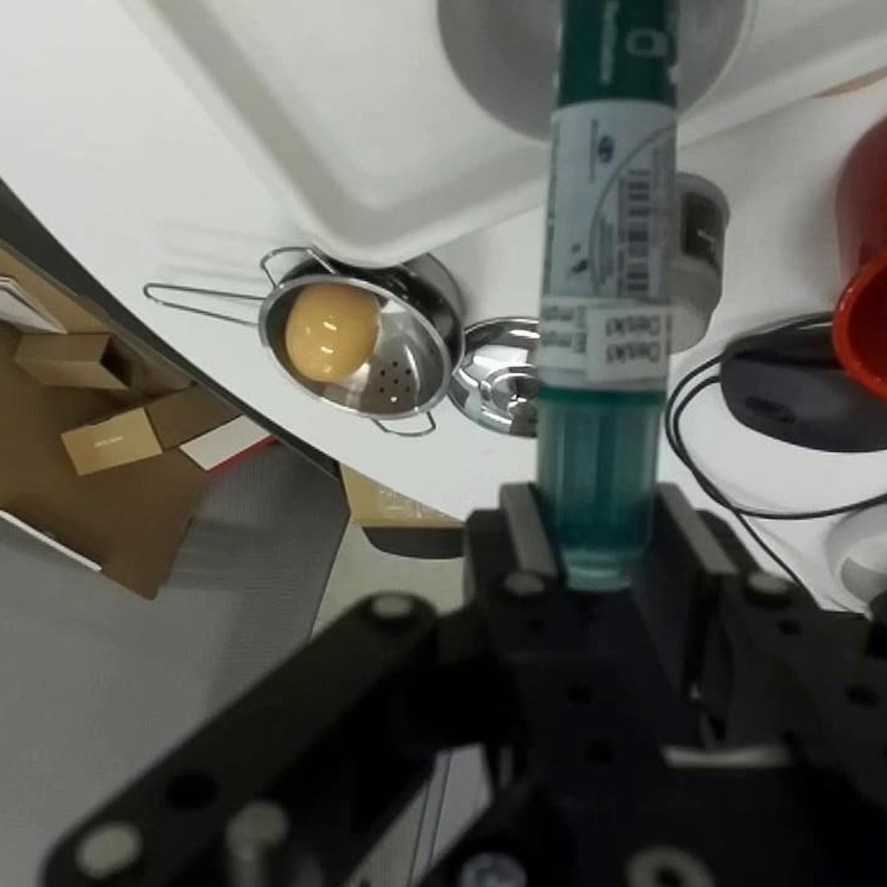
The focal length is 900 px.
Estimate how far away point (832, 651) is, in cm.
10.7
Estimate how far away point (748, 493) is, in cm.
52.2
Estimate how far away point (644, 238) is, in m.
0.149
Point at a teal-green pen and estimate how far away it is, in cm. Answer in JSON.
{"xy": [614, 118], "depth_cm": 14.7}
